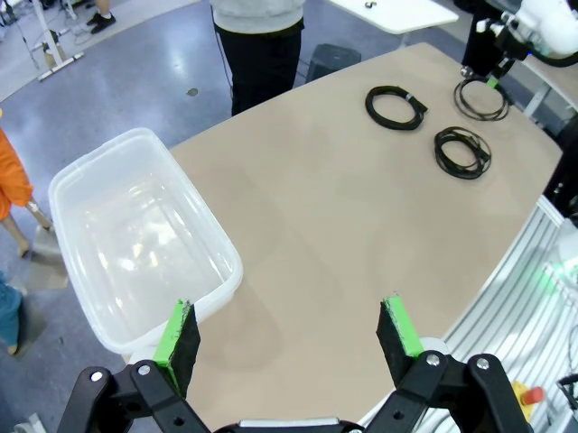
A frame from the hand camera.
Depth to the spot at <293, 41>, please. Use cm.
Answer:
84.7 centimetres
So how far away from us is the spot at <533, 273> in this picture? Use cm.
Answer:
69.6 centimetres
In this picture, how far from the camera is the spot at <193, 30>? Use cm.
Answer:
250.4 centimetres
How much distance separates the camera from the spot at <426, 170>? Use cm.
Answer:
64.6 centimetres
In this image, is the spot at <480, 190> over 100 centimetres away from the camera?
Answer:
no
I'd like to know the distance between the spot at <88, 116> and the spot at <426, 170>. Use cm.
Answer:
219.8 centimetres
